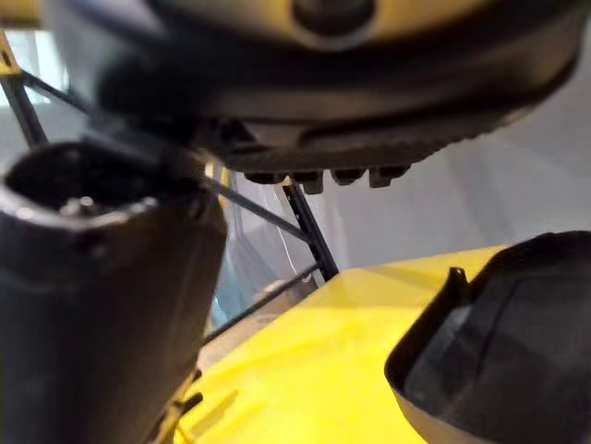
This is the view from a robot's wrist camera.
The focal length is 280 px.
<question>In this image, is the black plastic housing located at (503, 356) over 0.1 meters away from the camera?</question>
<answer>Yes</answer>
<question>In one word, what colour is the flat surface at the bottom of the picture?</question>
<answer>yellow</answer>
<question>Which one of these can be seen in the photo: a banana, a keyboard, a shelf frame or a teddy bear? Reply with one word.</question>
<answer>frame</answer>
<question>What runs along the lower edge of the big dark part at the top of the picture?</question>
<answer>a row of small dark teeth</answer>
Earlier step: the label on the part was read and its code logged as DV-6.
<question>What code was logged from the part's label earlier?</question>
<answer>The code logged from the label was DV-6.</answer>
